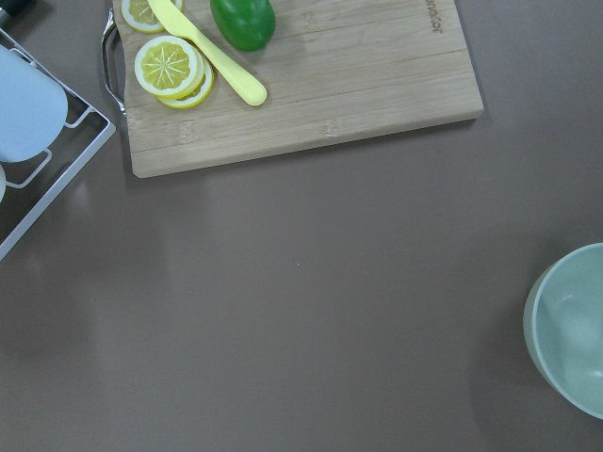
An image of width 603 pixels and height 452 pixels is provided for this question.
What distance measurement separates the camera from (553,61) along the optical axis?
427 mm

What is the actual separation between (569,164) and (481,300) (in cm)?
15.5

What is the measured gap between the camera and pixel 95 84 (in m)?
0.424

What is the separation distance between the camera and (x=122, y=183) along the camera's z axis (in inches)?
16.05

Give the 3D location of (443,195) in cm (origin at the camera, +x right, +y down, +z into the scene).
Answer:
(13.0, -3.1, 40.4)

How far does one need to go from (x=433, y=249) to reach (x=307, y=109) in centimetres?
17.1

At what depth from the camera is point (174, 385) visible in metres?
0.376

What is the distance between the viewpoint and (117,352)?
38.1 centimetres

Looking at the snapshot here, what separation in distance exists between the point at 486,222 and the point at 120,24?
0.392 metres

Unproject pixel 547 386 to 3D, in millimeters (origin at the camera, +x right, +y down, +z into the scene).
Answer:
(211, 136, 375)

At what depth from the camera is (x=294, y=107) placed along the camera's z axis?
1.321 feet

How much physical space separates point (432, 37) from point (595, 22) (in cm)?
17.2

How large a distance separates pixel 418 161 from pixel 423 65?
90 mm

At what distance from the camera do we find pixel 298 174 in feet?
1.339

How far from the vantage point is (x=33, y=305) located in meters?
0.389

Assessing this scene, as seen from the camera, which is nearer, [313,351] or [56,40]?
[313,351]

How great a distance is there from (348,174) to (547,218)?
7.34 inches

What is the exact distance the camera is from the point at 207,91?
399mm

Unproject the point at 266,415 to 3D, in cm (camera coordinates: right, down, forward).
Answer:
(-3.0, 15.9, 37.1)

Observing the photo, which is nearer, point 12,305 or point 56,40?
point 12,305

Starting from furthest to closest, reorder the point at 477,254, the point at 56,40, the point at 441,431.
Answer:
1. the point at 56,40
2. the point at 477,254
3. the point at 441,431

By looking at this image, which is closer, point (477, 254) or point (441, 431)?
point (441, 431)

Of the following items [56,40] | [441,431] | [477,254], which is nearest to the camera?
[441,431]
